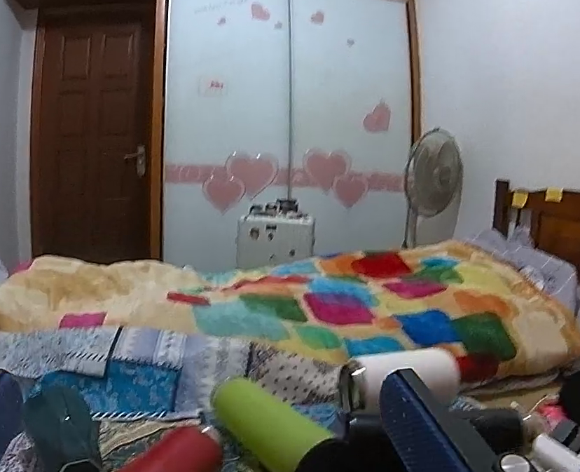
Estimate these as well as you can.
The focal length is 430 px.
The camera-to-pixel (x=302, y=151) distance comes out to 2.38 m.
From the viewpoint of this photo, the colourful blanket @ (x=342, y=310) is 1.00 m away.
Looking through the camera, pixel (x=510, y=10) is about 1.60 m away.
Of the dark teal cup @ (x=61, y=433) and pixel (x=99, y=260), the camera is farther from pixel (x=99, y=260).
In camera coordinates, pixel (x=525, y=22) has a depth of 1.53 m.
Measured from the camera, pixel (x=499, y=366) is 0.90 m away.
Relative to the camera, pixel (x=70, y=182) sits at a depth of 2.64 m.
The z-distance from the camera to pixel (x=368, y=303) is 1.06 m.
